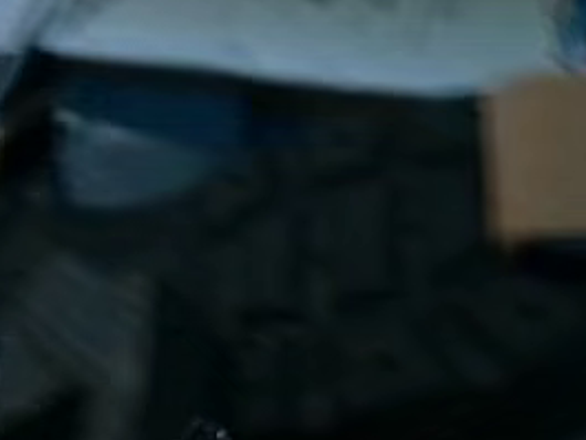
1. Where along the depth axis is the point at (319, 65), counting from the camera, in inches? Roughly is fine.
9 in
2. Where along the depth axis is the point at (529, 297), counting from the camera, in inches? Roughly is fine.
6 in
3. Where along the depth axis is the point at (257, 323), counting from the camera, in inches? Roughly is fine.
6 in
4. Where along the depth axis is the point at (514, 370), counting from the camera, in inches? Roughly is fine.
6 in
5. Where along the depth axis is the point at (45, 410), counting from the camera, in inches? Roughly is fine.
6 in
6. Where along the depth axis is the point at (423, 399), counting from the camera, in inches? Roughly is fine.
6 in
